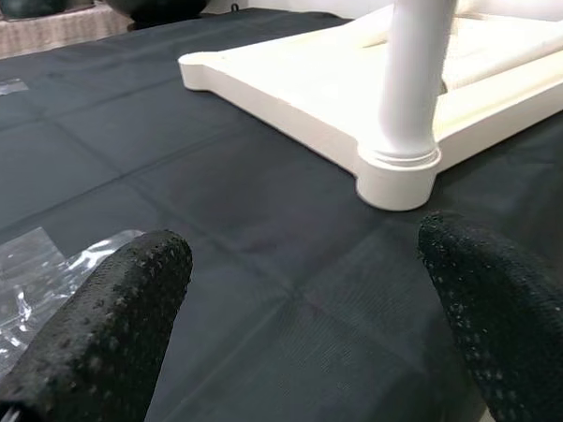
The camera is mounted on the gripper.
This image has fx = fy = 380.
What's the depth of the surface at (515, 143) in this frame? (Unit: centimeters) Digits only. 33.5
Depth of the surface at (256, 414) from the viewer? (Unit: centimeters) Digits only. 15.4
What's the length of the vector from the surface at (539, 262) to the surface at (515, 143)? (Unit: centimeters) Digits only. 31.6
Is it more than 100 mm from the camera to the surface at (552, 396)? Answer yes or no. no
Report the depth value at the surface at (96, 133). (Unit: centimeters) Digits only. 38.4
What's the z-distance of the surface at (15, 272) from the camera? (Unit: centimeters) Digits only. 22.7
